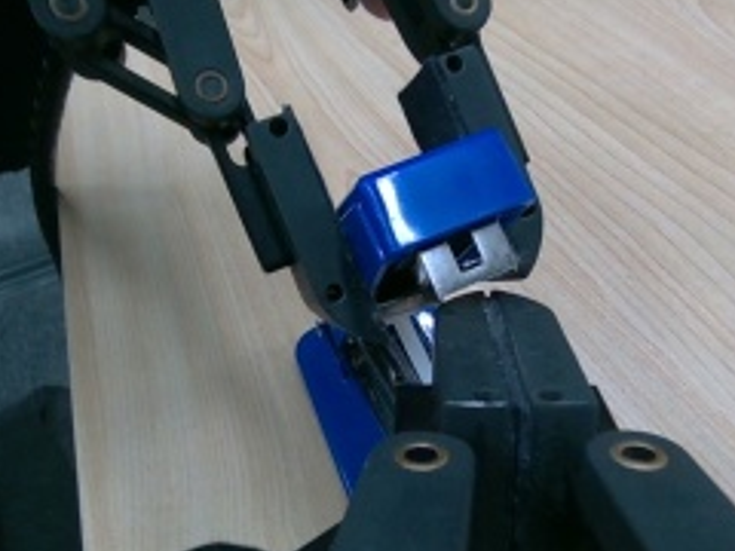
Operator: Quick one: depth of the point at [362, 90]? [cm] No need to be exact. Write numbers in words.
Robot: thirty-six centimetres
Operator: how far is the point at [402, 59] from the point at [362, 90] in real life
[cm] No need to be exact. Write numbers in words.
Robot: four centimetres
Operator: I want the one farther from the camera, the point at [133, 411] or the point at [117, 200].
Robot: the point at [117, 200]
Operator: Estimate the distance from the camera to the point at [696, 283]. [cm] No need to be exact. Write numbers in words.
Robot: twenty-two centimetres
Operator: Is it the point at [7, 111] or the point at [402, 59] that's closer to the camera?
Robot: the point at [402, 59]
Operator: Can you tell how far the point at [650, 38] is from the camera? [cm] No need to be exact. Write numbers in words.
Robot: thirty-five centimetres
